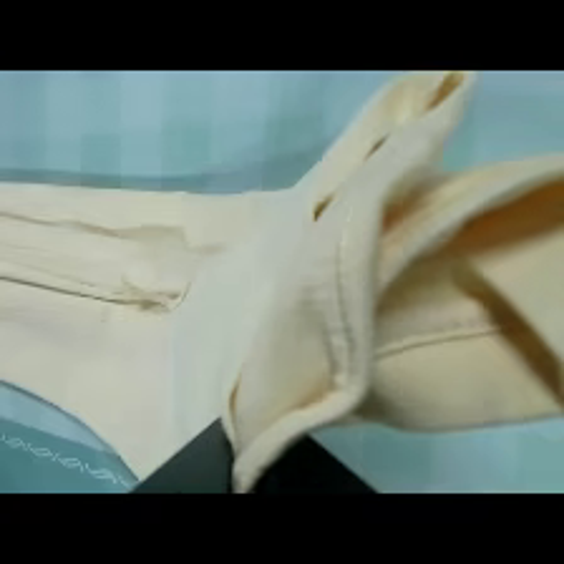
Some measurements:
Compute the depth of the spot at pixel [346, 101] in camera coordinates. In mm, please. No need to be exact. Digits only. 314
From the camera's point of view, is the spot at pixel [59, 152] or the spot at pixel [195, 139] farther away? spot at pixel [59, 152]
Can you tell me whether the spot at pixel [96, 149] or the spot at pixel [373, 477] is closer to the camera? spot at pixel [373, 477]
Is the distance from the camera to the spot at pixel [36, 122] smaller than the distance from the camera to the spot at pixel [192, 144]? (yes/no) No
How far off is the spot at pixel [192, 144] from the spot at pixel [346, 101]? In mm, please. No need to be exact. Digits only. 105
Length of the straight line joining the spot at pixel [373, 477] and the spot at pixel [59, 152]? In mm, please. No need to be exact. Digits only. 324
